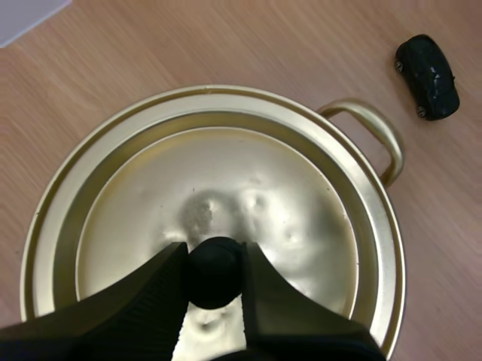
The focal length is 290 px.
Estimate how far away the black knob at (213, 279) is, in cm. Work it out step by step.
True size ≈ 2.8 cm
Endpoints: (213, 238), (213, 309)
Apparent size = 309 - 238 = 71 px
Depth = focal length * true size / apparent size = 290 * 2.8 / 71 = 11.4 cm
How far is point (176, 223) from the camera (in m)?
0.15
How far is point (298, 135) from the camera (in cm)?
14.6
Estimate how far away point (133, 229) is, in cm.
14.7
